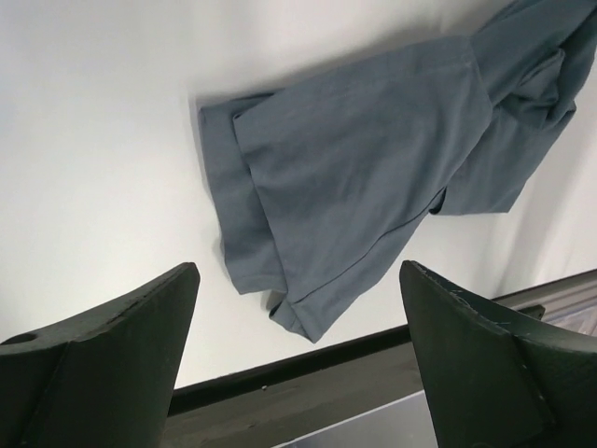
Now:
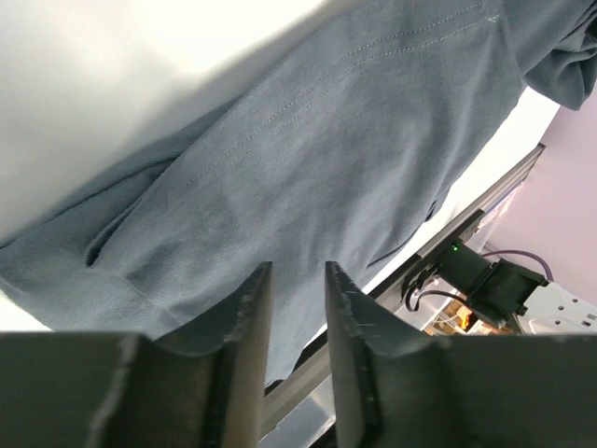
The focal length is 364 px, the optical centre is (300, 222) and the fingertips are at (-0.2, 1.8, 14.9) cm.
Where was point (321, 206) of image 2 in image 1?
[357, 158]
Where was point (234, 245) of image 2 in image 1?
[301, 162]
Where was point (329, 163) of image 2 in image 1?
[366, 132]
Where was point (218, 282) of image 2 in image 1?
[287, 182]
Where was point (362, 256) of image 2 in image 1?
[383, 213]
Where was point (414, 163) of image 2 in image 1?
[424, 151]
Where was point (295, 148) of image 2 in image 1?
[346, 117]
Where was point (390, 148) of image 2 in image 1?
[406, 133]
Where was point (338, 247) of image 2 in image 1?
[364, 188]
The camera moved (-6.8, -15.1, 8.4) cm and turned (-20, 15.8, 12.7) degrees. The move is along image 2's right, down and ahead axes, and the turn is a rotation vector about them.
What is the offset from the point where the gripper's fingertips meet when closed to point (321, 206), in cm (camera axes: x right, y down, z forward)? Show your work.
Match in image 1: (357, 158)
Lens distortion: small
Without the rotation = (357, 158) rotated by (20, -15.8, -12.7) degrees = (223, 11)
Disparity in y = 11 − 206 = -195 px
Pixels from centre = 11 − 222 = -211 px
Depth = (focal length × move down − pixels from centre × move ahead) ÷ disparity = (364 × (-15.1) − (-211) × 8.4) ÷ (-195) = (-5496.4 − (-1772.4)) ÷ (-195) = -3724 ÷ (-195) = 19.1 cm
Right of the camera = (x − centre x) × depth ÷ focal length = (321 − 300) × 19.1 ÷ 364 = 1.1 cm
Down from the camera = (y − centre y) × depth ÷ focal length = (206 − 222) × 19.1 ÷ 364 = -0.8 cm
From the fingertips = (right, down, depth) − fingertips = (1.1, -0.8, 19.1) − (-0.2, 1.8, 14.9) = (1.3, -2.6, 4.2) cm
If I closed now, would that point be between the fingertips? no
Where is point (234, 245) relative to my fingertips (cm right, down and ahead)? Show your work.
Match in image 1: (301, 162)
Lens distortion: small
Without the rotation = (301, 162) rotated by (20, -15.8, -12.7) degrees = (159, 25)
Disparity in y = 25 − 245 = -220 px
Pixels from centre = 25 − 222 = -197 px
Depth = (focal length × move down − pixels from centre × move ahead) ÷ disparity = (364 × (-15.1) − (-197) × 8.4) ÷ (-220) = (-5496.4 − (-1654.8)) ÷ (-220) = -3841.6 ÷ (-220) = 17.5 cm
Right of the camera = (x − centre x) × depth ÷ focal length = (234 − 300) × 17.5 ÷ 364 = -3.2 cm
Down from the camera = (y − centre y) × depth ÷ focal length = (245 − 222) × 17.5 ÷ 364 = 1.1 cm
From the fingertips = (right, down, depth) − fingertips = (-3.2, 1.1, 17.5) − (-0.2, 1.8, 14.9) = (-3.0, -0.7, 2.6) cm
If I closed now, would that point be between the fingertips? no
